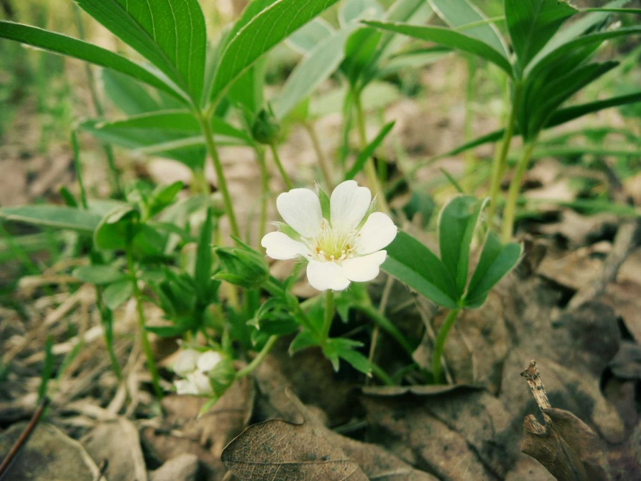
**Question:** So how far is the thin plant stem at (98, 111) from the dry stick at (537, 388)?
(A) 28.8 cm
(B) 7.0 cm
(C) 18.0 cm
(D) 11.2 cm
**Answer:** (D)

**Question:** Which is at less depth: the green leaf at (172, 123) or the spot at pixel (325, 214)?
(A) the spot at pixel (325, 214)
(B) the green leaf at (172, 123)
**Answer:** (A)

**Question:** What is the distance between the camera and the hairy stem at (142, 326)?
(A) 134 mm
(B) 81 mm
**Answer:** (A)

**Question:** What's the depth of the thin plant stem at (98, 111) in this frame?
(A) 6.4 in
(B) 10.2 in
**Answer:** (A)

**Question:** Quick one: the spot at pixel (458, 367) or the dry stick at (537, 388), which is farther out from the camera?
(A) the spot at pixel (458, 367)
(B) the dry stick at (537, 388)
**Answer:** (A)

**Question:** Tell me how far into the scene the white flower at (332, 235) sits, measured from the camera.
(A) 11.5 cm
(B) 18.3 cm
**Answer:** (A)

